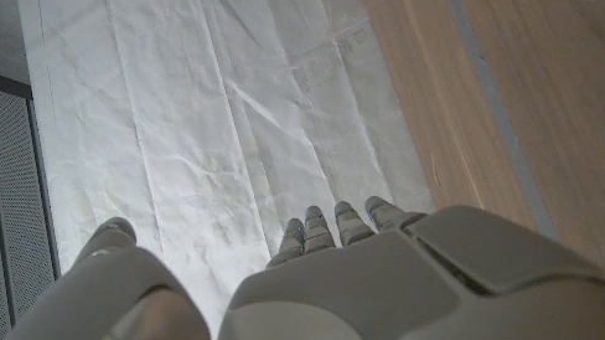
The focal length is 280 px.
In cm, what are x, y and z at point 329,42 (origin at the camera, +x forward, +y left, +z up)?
(57.3, -4.9, 23.4)

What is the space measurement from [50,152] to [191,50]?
1.490 feet

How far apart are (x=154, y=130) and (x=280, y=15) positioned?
1.210 ft

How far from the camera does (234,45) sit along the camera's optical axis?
1.974ft

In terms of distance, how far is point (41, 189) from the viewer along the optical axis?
1.193 meters

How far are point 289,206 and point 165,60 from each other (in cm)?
43.4

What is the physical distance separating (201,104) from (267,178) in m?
0.218

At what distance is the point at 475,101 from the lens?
29.9 centimetres

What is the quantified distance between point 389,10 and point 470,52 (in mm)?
211

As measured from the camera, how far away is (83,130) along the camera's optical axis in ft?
2.089

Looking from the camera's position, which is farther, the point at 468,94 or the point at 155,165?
the point at 155,165

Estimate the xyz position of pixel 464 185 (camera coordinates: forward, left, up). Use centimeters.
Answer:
(38.0, -20.1, -1.9)

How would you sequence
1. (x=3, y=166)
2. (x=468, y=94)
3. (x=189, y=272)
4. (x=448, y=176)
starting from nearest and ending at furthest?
1. (x=468, y=94)
2. (x=448, y=176)
3. (x=189, y=272)
4. (x=3, y=166)

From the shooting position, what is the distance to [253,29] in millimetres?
600

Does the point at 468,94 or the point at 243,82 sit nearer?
the point at 468,94

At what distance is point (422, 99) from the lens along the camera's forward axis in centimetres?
43.1

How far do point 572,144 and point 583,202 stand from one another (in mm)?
38

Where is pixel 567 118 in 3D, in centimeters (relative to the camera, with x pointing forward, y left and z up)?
(20.2, -16.8, 3.0)

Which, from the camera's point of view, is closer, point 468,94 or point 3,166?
point 468,94

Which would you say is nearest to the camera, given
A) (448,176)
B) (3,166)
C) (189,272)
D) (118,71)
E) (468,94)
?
(468,94)

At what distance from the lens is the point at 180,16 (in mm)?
631

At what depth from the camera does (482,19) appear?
0.824 feet

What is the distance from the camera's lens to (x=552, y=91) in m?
0.207
